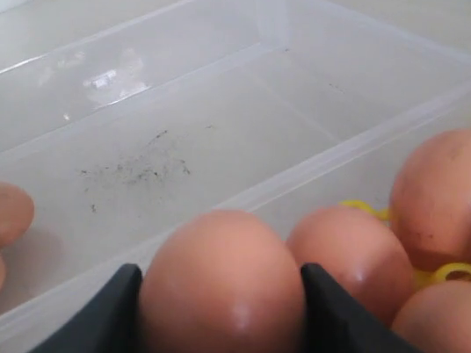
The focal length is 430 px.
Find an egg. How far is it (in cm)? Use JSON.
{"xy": [221, 312], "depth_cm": 9.0}
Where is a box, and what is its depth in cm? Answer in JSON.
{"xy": [276, 104], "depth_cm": 33.0}
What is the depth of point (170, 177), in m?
0.286
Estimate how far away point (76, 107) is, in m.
0.372
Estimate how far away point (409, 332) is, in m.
0.117
